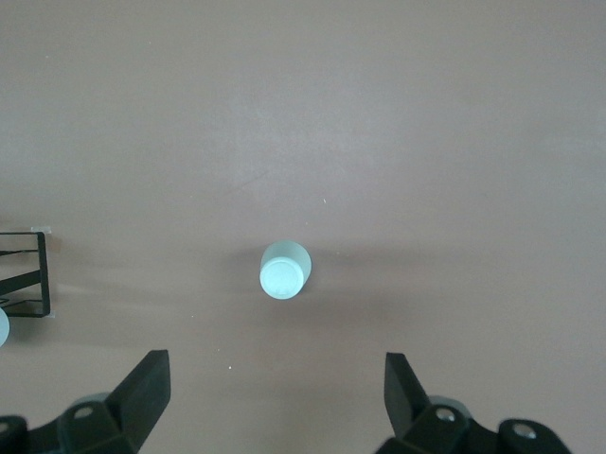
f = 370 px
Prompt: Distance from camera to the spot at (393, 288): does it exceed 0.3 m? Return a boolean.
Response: True

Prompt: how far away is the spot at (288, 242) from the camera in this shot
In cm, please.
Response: Maybe 54.5 cm.

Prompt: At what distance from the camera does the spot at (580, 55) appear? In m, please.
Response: Roughly 0.513 m from the viewpoint.

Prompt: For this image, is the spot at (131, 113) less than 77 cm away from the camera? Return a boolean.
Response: True

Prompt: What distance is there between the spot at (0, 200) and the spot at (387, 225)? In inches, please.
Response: Just about 23.1 in.

